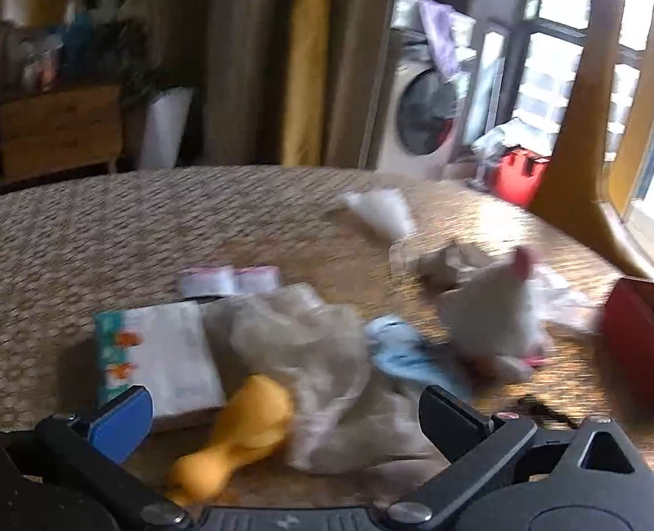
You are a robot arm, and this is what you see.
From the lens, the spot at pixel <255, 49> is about 156 centimeters away.
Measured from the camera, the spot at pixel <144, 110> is 147 centimeters away.
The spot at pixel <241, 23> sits 149 centimeters from the camera.
